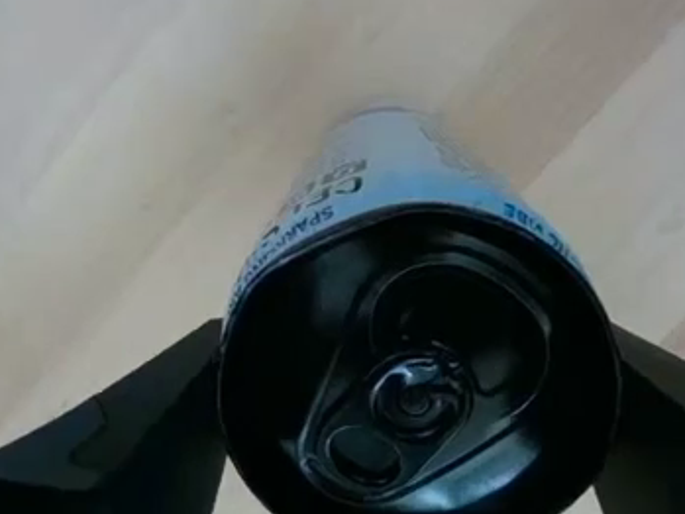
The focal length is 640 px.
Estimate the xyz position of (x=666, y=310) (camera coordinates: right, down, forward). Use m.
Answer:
(0.137, 0.023, 0.273)

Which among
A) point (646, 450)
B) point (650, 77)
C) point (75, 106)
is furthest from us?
point (650, 77)

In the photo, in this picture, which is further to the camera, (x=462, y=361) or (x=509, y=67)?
(x=509, y=67)

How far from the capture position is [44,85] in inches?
8.60

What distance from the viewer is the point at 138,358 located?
252mm

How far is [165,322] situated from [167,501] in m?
0.179

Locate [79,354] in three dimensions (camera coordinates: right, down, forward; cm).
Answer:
(-10.4, 3.8, 24.8)

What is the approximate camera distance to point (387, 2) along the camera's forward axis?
22.4 cm

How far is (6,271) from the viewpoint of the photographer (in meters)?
0.236

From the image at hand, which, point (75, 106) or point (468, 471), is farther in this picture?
point (75, 106)

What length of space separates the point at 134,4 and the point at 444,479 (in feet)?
0.628

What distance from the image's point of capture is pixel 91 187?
230mm

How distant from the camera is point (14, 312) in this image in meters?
0.241

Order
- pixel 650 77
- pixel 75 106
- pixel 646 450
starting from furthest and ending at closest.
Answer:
pixel 650 77, pixel 75 106, pixel 646 450

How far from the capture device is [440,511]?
3.61 inches

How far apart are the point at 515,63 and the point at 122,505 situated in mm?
214

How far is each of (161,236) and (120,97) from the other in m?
0.053

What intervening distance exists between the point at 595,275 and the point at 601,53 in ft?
0.289

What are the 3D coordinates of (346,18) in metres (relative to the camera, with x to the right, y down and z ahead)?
(0.001, -0.085, 0.224)

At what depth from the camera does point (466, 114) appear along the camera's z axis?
238 millimetres

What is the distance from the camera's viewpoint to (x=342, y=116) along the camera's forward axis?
233 millimetres

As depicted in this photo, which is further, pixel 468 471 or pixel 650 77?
pixel 650 77
